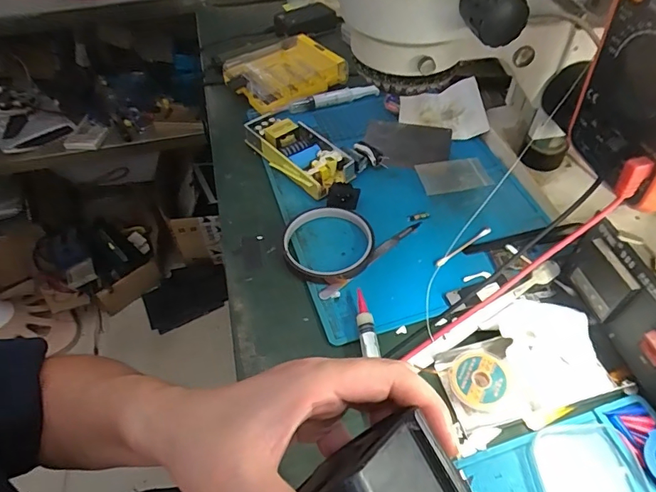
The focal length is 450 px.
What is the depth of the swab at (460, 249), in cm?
42.5
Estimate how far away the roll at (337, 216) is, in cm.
42.6
